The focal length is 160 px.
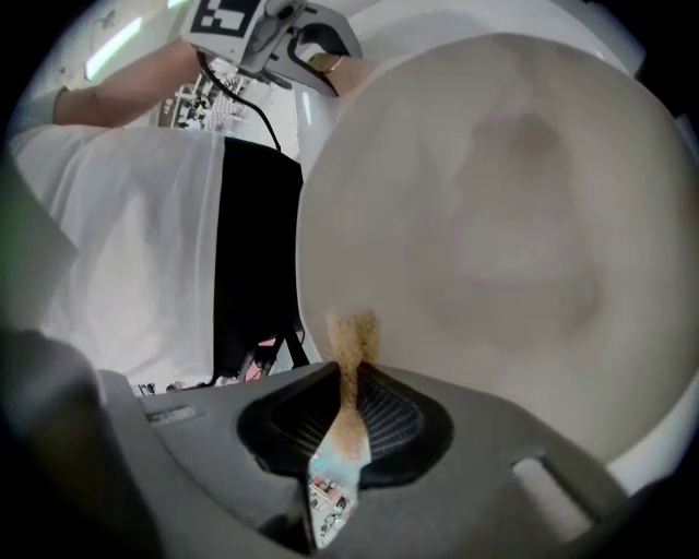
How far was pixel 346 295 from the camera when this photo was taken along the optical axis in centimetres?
16.1

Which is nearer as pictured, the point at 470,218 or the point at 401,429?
the point at 401,429

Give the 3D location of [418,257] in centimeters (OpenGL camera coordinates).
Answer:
(6.7, 2.2, -15.5)

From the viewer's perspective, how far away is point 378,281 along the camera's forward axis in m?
0.163

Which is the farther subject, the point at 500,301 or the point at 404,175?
the point at 404,175

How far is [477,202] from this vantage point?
12.7 cm

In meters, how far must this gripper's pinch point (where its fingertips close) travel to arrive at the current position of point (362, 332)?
0.023

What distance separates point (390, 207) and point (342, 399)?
0.176 meters

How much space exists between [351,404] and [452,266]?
144mm

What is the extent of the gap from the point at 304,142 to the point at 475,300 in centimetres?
28.4

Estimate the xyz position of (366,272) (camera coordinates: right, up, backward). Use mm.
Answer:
(16, 7, -165)

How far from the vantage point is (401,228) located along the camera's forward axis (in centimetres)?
16.0

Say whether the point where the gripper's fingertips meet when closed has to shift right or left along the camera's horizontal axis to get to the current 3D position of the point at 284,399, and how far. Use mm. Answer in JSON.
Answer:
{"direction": "left", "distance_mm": 20}

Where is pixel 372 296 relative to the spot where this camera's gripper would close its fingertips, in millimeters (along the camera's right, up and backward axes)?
(29, 36, -54)

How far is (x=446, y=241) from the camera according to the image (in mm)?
145

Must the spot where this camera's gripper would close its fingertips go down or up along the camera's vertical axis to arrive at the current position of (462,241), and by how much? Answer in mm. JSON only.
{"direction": "up", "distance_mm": 89}

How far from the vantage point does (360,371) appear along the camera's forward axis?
0.100 m

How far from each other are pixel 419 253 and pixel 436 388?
0.400ft

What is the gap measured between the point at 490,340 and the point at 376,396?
0.106 meters

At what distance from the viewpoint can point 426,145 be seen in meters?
0.136

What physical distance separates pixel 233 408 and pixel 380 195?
0.196m

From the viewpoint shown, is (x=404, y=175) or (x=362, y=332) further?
(x=404, y=175)

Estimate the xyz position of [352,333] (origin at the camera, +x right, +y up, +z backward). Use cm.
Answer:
(0.1, -3.9, -11.3)

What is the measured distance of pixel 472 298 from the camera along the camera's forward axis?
0.128m

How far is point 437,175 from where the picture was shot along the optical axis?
140mm
